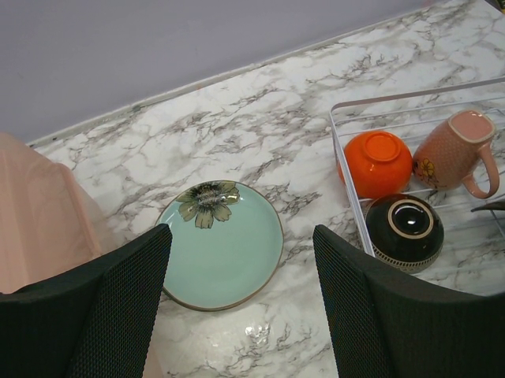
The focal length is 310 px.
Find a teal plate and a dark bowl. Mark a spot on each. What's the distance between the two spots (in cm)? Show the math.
Teal plate: pixel (225, 226), depth ≈ 48.0 cm
Dark bowl: pixel (405, 228), depth ≈ 37.7 cm
Difference across the image ≈ 23.1 cm
Depth difference = 48.0 - 37.7 = 10.3 cm
Straight-line distance = √(difference across the image² + depth difference²) = √(23.1² + 10.3²) = 25.3 cm
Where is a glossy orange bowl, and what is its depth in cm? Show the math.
Location: (377, 157)
Edge pixels: (350, 171), (410, 154)
Span in pixels = √((410 - 350)² + (171 - 154)²) = 62 px
Real span ≈ 8.7 cm
Depth = focal length × real span / span in pixels = 310 × 8.7 / 62 = 43.5 cm
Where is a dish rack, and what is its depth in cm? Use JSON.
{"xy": [469, 265], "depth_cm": 43.1}
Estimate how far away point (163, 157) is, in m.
0.57
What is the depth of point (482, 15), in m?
0.67
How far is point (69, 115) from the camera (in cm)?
62.9
